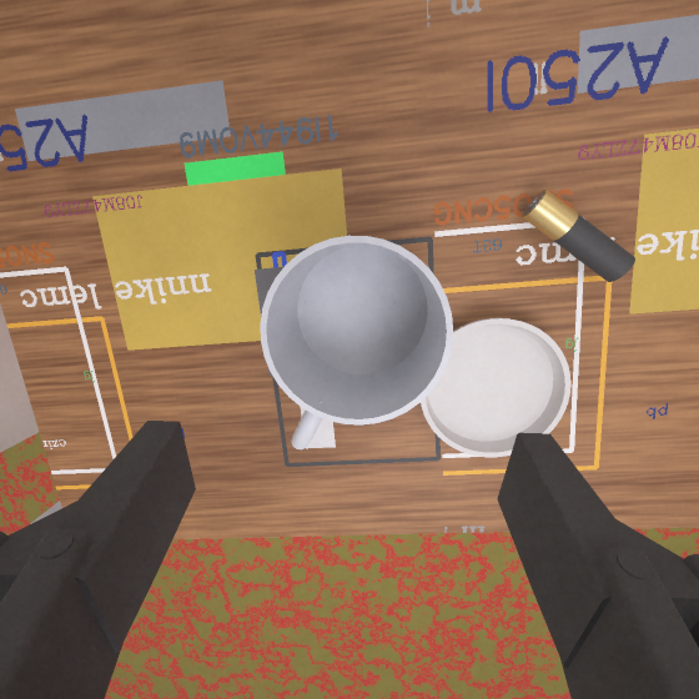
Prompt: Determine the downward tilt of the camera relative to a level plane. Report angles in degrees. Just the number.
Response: 75

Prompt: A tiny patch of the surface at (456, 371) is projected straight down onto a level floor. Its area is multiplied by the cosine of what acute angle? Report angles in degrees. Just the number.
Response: 0

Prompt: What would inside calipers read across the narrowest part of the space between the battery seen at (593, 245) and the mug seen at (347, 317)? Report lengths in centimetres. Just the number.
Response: 6.5

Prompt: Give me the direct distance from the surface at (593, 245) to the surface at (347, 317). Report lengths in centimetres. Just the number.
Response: 14.7

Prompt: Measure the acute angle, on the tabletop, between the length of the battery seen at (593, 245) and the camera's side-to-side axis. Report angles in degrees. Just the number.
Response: 35

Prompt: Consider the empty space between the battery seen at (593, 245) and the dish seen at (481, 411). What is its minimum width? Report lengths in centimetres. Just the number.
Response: 4.5

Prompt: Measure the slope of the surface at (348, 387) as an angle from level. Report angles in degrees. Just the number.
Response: 90

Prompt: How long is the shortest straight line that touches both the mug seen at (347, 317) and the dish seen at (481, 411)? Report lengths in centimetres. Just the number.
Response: 0.6

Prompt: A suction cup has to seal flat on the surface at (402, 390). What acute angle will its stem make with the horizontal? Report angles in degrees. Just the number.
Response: 0

